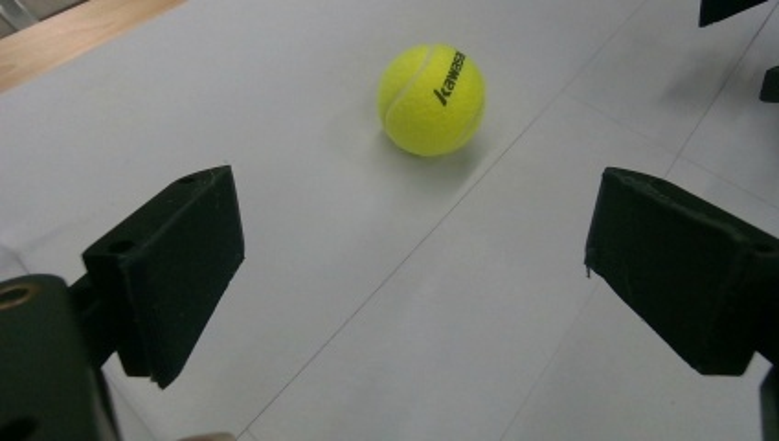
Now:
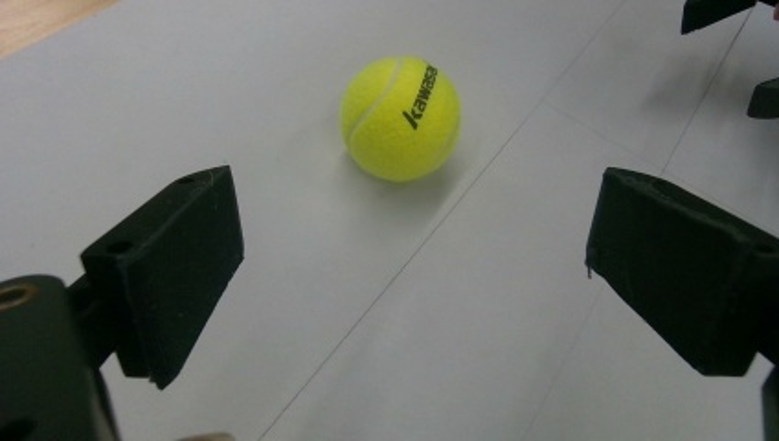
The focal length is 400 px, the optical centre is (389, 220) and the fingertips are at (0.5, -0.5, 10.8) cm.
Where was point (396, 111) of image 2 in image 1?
[428, 89]
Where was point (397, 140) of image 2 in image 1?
[428, 115]
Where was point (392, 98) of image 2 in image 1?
[424, 78]
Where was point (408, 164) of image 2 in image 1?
[437, 138]
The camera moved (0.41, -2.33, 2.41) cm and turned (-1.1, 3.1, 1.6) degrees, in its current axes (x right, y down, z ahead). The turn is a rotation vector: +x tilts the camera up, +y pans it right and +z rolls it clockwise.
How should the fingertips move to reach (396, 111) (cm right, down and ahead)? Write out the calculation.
Match in image 1: (428, 89)
Lens distortion: small
Without the rotation = (428, 89) rotated by (1.1, -3.1, -1.6) degrees = (403, 80)
Shift in y = 80 - 111 = -31 px
Pixels from centre = 80 - 220 = -140 px
Depth = (focal length * move down - pixels from centre * move ahead) / shift = (400 * (-2.33) - (-140) * 2.41) / (-31) = (-932 - (-337.4)) / (-31) = -594.6 / (-31) = 19.2 cm
Right of the camera = (x - centre x) * depth / focal length = (396 - 389) * 19.2 / 400 = 0.3 cm
Down from the camera = (y - centre y) * depth / focal length = (111 - 220) * 19.2 / 400 = -5.2 cm
From the fingertips = (right, down, depth) - fingertips = (0.3, -5.2, 19.2) - (0.5, -0.5, 10.8) = (-0.2, -4.7, 8.4) cm
Between the fingers? no
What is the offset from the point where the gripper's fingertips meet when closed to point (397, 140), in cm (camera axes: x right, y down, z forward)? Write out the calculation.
Match in image 1: (428, 115)
Lens distortion: small
Without the rotation = (428, 115) rotated by (1.1, -3.1, -1.6) degrees = (403, 106)
Shift in y = 106 - 140 = -34 px
Pixels from centre = 106 - 220 = -114 px
Depth = (focal length * move down - pixels from centre * move ahead) / shift = (400 * (-2.33) - (-114) * 2.41) / (-34) = (-932 - (-274.74)) / (-34) = -657.26 / (-34) = 19.3 cm
Right of the camera = (x - centre x) * depth / focal length = (397 - 389) * 19.3 / 400 = 0.4 cm
Down from the camera = (y - centre y) * depth / focal length = (140 - 220) * 19.3 / 400 = -3.9 cm
From the fingertips = (right, down, depth) - fingertips = (0.4, -3.9, 19.3) - (0.5, -0.5, 10.8) = (-0.1, -3.4, 8.5) cm
Between the fingers? no
